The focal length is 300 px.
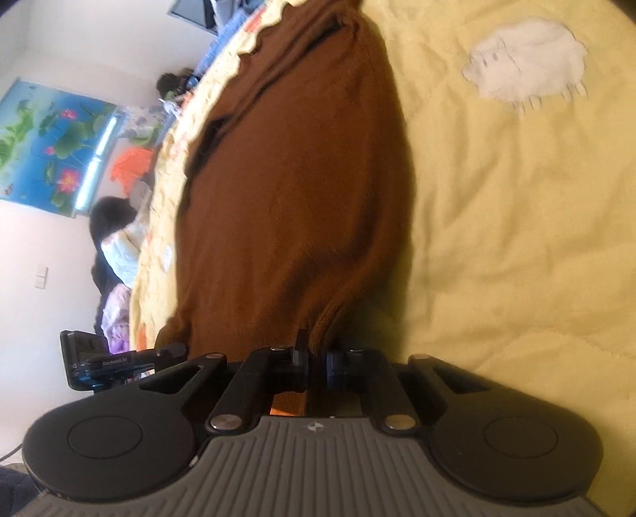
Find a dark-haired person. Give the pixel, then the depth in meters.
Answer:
[111, 222], 0.979 meters

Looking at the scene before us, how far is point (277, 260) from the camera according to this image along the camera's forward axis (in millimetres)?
213

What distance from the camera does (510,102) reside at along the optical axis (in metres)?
0.106

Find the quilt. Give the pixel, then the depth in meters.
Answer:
[516,238], 0.103 meters

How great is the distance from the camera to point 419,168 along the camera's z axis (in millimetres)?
147

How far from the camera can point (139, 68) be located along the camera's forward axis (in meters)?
2.227

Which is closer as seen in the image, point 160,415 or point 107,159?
point 160,415

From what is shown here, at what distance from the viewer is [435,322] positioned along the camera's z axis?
0.414ft

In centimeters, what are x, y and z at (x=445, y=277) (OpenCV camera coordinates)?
(6.0, 0.5, 12.7)

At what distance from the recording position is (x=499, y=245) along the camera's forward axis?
10.9cm

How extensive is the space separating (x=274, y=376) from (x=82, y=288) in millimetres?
2477

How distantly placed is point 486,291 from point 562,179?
0.060m

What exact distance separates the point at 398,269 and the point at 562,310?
0.085 m

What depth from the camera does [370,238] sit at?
15.8 centimetres

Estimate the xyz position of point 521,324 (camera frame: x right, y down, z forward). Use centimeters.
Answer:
(8.2, 2.3, 9.5)

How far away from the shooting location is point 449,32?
137mm

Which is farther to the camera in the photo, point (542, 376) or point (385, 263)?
point (385, 263)

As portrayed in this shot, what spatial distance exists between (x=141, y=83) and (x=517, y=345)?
140.91 inches

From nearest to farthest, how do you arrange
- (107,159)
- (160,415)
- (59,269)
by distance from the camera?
(160,415) → (59,269) → (107,159)
